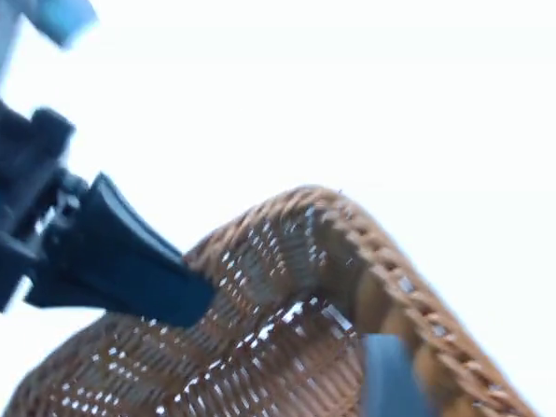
Depth to the spot at pixel <439, 109>, please. (in cm) Just the number. -> 46.8
Find the depth of the spot at pixel <551, 233>. (in cm) Just the number. -> 41.8
what is distance of the spot at pixel <410, 135> to the camera
(in cm) Just the number. -> 46.1
For my depth test, please say which of the spot at pixel <507, 237> and the spot at pixel <196, 38> is the farther object. -> spot at pixel <196, 38>
Distance of the spot at pixel <178, 182> from the lens? (in cm) Just the number. -> 46.1
